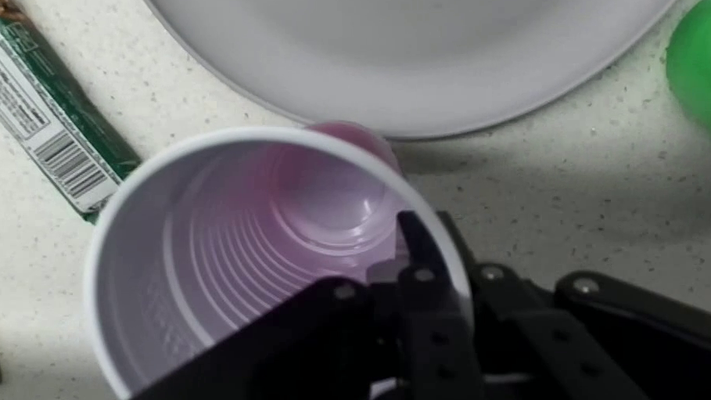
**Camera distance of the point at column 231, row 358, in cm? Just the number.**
9.9

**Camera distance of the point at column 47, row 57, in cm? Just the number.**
26.8

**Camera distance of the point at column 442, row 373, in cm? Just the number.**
8.9

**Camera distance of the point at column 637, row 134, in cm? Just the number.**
28.0

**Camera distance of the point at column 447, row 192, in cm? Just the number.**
29.9

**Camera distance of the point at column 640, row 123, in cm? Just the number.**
27.7

